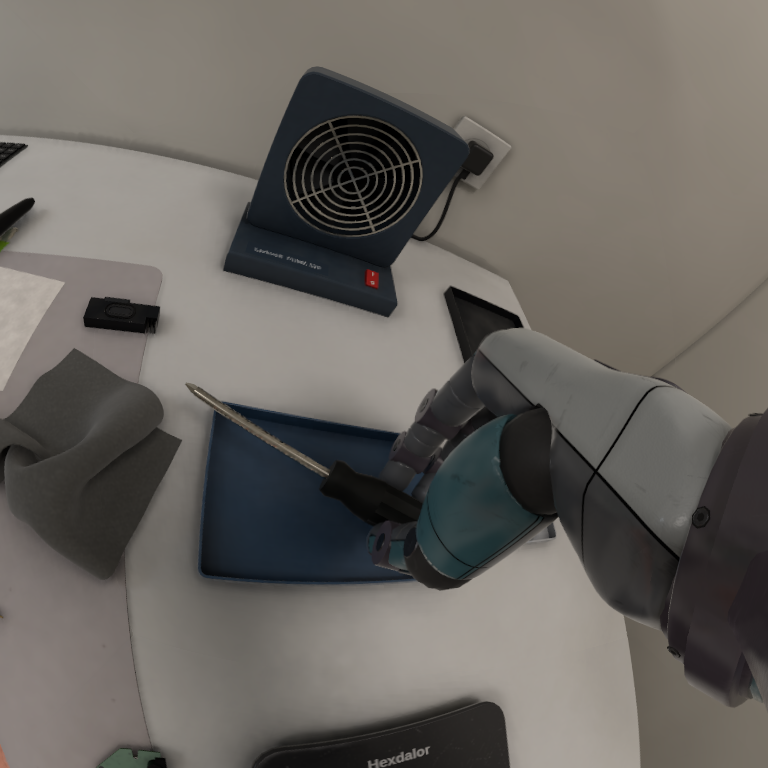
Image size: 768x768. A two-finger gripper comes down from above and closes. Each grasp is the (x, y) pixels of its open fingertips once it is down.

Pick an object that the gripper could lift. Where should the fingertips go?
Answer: [[115, 341], [129, 295]]

